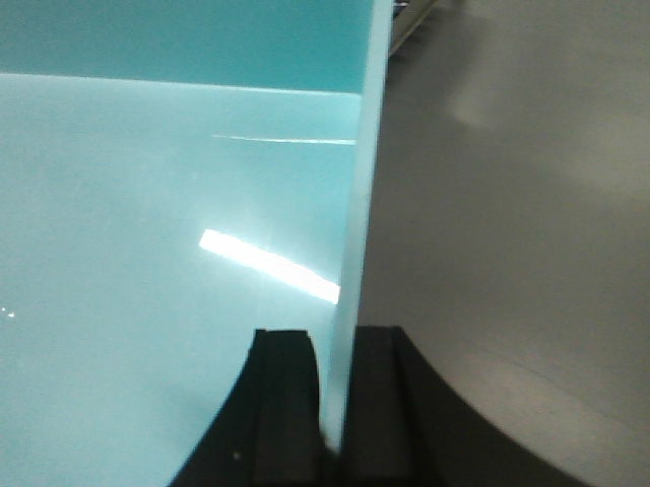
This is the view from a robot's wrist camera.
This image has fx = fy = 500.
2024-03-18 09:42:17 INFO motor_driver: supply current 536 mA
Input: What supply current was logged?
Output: The logged supply current was 536 mA.
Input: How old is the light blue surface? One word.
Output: Unknown
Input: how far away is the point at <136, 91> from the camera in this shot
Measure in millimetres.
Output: I'd say 223 mm.
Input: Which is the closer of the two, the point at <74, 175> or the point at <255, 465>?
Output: Closer: the point at <255, 465>
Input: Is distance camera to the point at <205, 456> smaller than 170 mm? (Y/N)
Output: Y.
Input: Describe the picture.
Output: Two dark gripper fingers point at the edge of a glossy light blue surface, with a blurry grey-brown area to the right.
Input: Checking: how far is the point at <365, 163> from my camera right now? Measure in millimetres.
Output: It's about 125 mm away.
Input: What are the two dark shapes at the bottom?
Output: They look like the fingers of a gripper.
